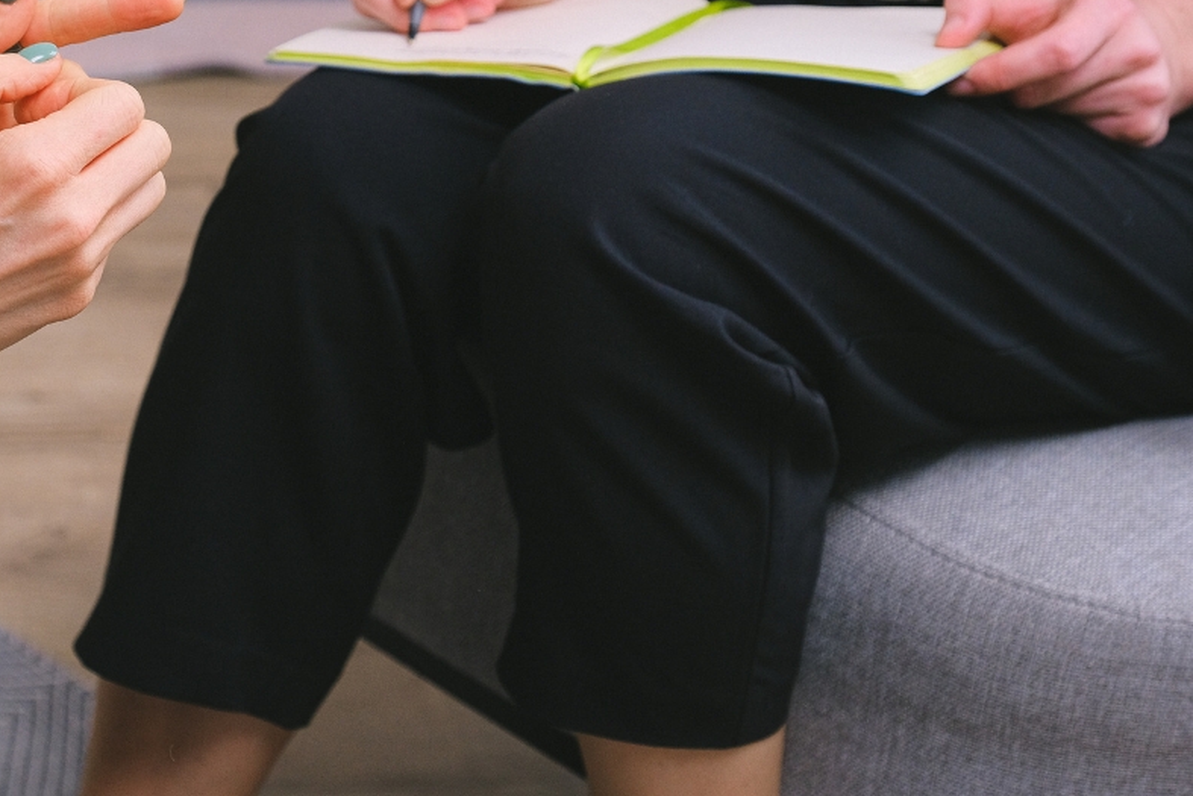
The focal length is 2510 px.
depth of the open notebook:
987 millimeters
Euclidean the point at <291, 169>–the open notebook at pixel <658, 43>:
157 millimeters
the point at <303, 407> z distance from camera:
940 millimeters
